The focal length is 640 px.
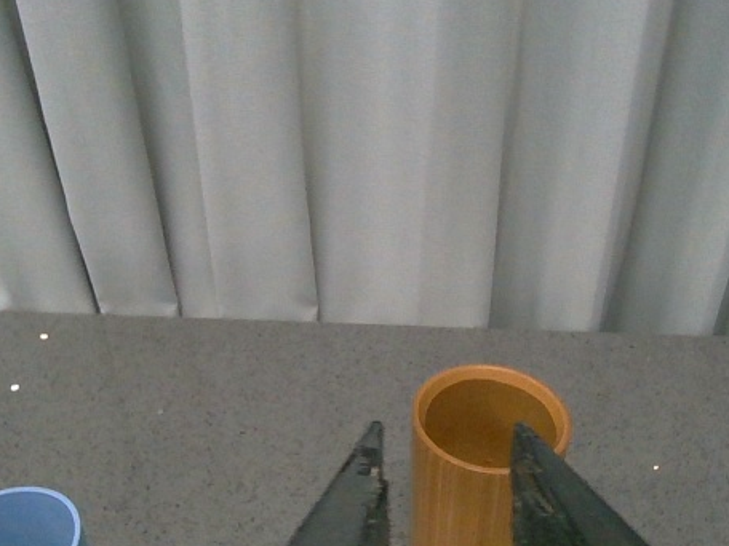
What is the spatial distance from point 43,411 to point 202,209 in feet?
0.72

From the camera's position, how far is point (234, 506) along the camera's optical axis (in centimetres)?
43.6

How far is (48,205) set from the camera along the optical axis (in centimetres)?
59.4

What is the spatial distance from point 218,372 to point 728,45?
1.676 feet

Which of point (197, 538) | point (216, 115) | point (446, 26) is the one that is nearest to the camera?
point (197, 538)

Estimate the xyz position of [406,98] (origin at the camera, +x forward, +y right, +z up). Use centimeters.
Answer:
(52.6, 3.5, 14.3)

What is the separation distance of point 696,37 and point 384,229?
30.8cm

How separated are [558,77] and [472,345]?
248 millimetres

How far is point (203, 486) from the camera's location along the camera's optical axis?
454mm

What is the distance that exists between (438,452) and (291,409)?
0.24 metres

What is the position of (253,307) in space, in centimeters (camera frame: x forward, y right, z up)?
(63.5, -11.0, -3.5)

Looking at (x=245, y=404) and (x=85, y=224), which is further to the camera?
(x=85, y=224)

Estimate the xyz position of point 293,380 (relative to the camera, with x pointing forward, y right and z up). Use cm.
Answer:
(55.4, -6.2, -9.4)

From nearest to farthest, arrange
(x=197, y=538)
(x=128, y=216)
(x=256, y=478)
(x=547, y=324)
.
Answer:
(x=197, y=538)
(x=256, y=478)
(x=128, y=216)
(x=547, y=324)

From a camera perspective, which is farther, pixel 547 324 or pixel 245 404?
pixel 547 324

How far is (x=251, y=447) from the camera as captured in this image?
486mm

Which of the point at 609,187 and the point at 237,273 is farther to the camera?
the point at 237,273

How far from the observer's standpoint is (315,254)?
2.052ft

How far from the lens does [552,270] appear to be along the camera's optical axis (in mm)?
609

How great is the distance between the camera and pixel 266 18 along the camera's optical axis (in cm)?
49.6

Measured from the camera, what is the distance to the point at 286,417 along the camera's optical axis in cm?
51.4

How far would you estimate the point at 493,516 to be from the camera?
305 millimetres

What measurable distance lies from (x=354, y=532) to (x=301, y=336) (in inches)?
21.33
